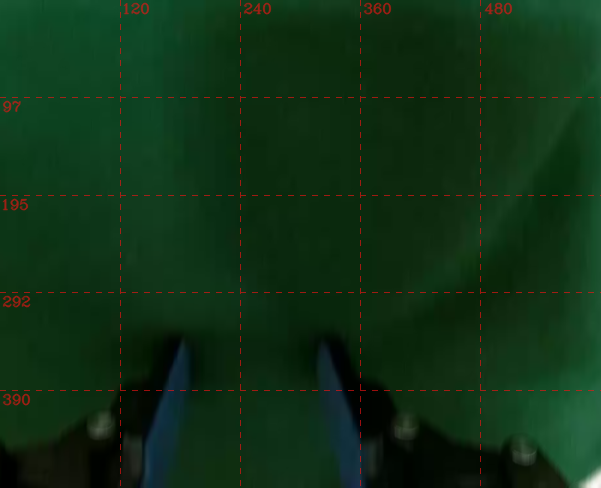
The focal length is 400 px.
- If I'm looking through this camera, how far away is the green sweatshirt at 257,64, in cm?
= 9.5
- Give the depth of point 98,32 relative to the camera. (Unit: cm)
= 8.9
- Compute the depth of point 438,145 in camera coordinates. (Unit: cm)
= 10.3
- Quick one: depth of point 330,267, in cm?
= 10.7
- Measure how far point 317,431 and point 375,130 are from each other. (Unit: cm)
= 9.3
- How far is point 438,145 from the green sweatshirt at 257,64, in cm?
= 5.3
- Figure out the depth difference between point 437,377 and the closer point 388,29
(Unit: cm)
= 2.2
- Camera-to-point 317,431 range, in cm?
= 11.7
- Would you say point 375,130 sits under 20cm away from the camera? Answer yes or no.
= yes
